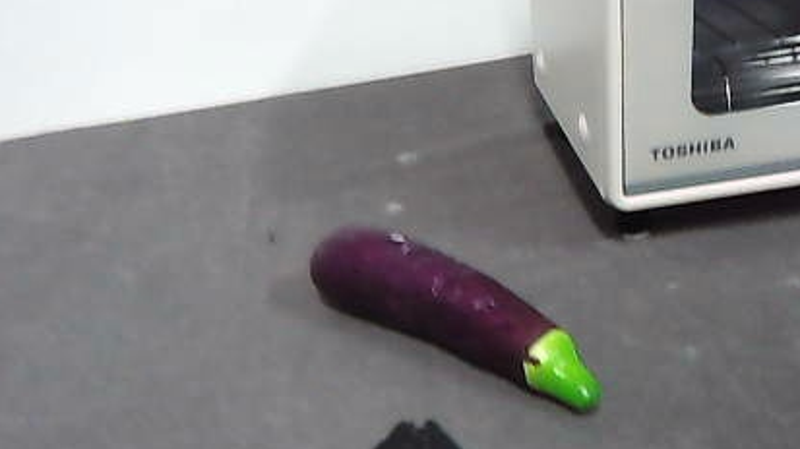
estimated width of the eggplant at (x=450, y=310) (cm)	4
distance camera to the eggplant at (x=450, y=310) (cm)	38
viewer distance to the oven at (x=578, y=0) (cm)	45
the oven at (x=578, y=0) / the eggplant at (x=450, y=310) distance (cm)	18
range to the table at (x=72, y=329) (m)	0.46
